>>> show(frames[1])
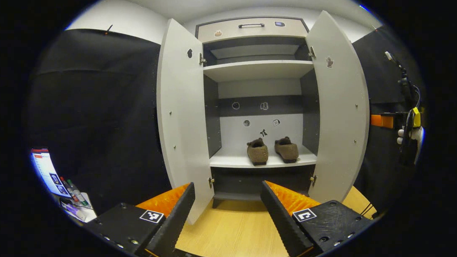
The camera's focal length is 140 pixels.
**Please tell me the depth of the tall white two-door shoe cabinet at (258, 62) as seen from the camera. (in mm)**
459 millimeters

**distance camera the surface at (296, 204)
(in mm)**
88 millimeters

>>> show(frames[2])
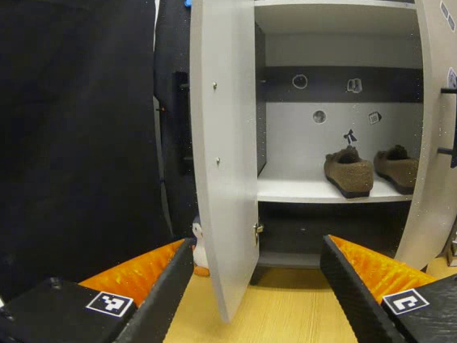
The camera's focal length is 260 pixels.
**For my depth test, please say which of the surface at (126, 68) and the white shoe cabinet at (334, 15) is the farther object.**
the surface at (126, 68)

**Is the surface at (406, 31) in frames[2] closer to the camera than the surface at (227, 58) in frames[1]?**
yes

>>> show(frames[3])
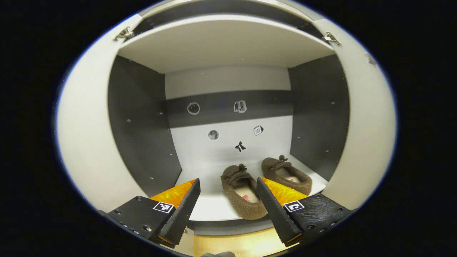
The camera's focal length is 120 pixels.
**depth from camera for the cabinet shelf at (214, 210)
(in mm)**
227 millimeters

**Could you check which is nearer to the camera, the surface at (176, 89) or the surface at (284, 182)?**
the surface at (284, 182)

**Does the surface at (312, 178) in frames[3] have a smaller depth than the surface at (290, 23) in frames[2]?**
yes

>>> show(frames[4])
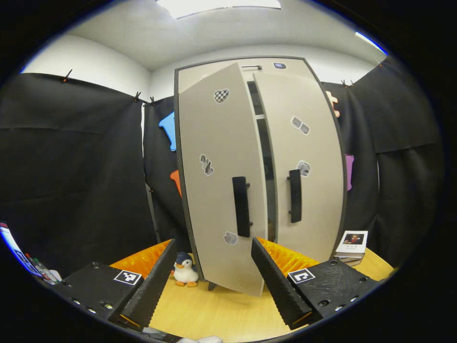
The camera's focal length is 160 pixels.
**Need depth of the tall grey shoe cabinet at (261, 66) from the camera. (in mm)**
421 millimeters

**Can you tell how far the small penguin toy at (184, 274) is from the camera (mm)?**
543 millimeters

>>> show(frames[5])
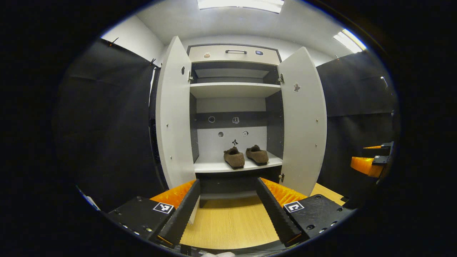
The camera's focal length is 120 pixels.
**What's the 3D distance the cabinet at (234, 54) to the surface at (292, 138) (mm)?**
582 millimeters

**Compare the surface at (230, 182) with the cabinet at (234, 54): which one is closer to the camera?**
the cabinet at (234, 54)

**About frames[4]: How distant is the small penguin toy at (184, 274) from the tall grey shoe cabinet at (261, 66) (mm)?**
1043 millimeters

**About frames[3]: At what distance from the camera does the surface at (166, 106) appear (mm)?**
367 millimeters

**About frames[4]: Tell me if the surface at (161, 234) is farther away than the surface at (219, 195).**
yes

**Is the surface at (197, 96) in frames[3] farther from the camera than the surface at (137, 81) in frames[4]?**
no

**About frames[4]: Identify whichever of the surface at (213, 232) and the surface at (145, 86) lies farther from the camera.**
the surface at (145, 86)

